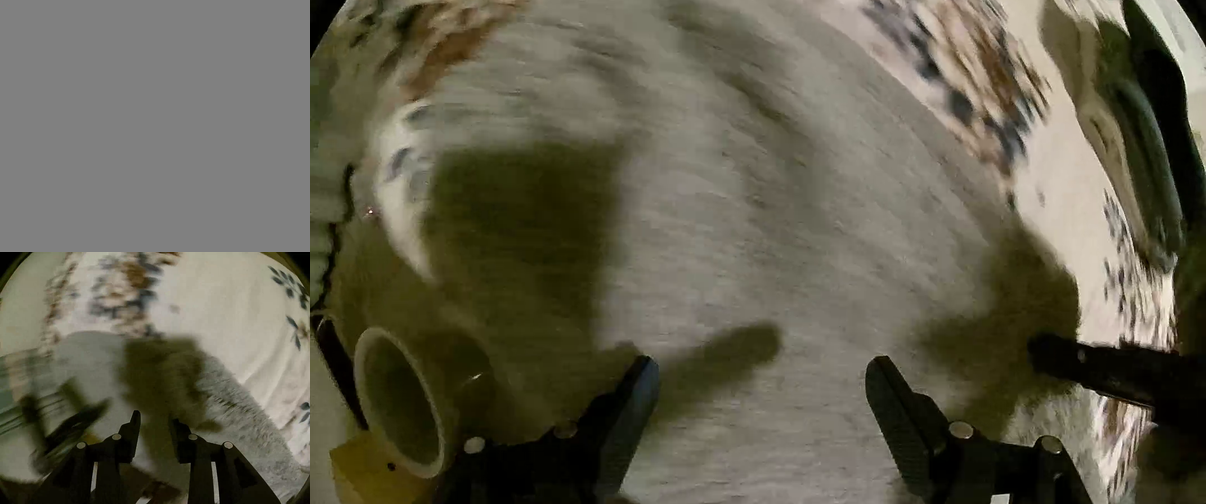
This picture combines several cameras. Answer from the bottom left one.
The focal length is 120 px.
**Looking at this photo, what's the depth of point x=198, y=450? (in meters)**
approx. 0.064 meters

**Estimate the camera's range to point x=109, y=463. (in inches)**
approx. 2.2 inches

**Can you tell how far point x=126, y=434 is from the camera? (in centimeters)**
approx. 8.5 centimeters

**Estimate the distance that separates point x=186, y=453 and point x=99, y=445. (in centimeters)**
approx. 6.0 centimeters

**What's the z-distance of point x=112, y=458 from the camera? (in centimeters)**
approx. 5.9 centimeters

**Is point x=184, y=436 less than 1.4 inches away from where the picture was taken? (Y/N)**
N

